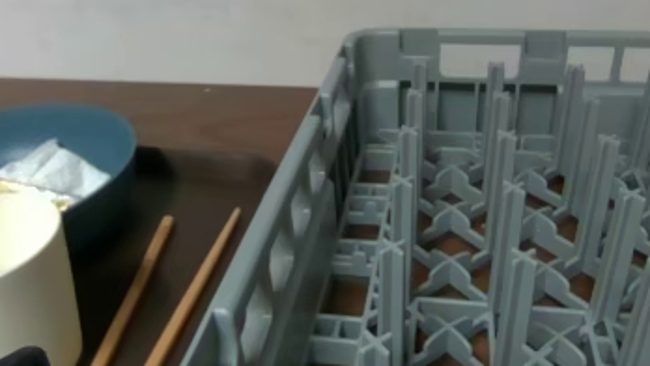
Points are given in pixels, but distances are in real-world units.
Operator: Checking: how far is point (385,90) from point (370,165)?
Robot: roughly 6.2 centimetres
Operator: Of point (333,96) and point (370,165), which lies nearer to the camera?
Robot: point (333,96)
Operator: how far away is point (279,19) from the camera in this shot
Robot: roughly 60.2 centimetres
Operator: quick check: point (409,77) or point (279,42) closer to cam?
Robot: point (409,77)
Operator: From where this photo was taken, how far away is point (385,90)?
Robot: roughly 48.6 centimetres
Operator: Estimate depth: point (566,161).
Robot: roughly 44.0 centimetres
